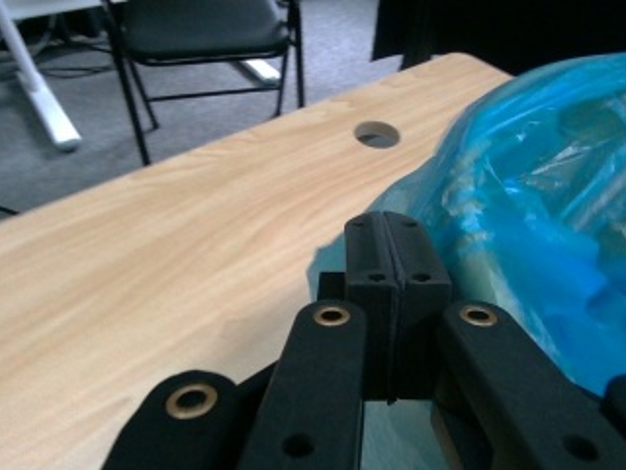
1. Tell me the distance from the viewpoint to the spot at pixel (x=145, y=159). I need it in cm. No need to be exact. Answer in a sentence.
The spot at pixel (x=145, y=159) is at a depth of 112cm.
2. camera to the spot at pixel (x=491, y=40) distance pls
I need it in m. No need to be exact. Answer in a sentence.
The spot at pixel (x=491, y=40) has a depth from the camera of 1.22m.
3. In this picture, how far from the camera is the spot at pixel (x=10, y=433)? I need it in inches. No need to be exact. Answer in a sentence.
In this image, the depth of the spot at pixel (x=10, y=433) is roughly 10in.
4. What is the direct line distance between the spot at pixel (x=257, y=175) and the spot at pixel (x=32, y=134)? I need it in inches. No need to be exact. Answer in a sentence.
The vector from the spot at pixel (x=257, y=175) to the spot at pixel (x=32, y=134) has a length of 53in.
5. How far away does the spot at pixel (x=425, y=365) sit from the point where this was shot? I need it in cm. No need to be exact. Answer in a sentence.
The range from the camera to the spot at pixel (x=425, y=365) is 8cm.
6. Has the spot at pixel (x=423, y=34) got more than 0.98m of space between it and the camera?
Yes.
